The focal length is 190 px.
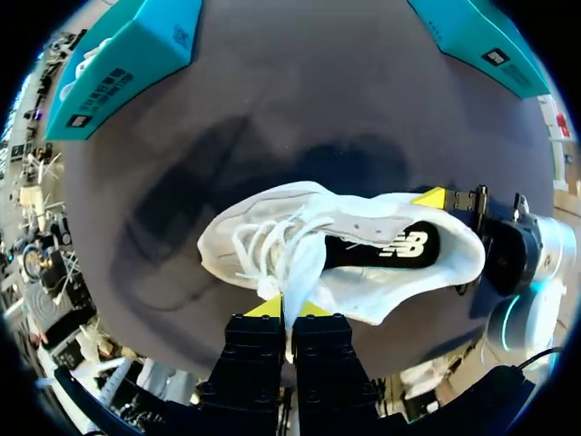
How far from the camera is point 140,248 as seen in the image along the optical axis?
0.261 m

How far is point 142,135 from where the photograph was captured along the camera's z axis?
21.7cm

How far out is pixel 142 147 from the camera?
0.728ft

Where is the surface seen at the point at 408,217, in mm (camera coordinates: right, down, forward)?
(91, -4, 125)

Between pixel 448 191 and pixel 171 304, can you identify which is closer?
pixel 448 191

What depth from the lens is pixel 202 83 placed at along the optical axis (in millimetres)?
195

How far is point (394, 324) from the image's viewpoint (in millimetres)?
250

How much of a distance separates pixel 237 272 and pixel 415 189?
0.748 feet

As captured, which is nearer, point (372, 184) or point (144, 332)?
point (372, 184)

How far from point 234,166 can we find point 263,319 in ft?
0.596

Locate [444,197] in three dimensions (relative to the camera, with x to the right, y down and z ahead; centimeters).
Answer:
(15.6, -2.5, 14.5)

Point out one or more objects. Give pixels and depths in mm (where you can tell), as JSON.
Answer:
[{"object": "dark insole", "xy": [387, 252], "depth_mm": 186}, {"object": "tongue", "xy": [301, 267]}]

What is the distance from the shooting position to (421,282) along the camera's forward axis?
0.146m

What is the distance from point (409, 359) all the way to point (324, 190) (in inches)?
15.84

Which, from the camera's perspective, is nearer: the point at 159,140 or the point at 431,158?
the point at 431,158

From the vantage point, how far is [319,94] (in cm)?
18.9

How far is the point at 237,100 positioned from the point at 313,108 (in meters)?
0.095

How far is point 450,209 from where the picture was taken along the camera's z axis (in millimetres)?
144
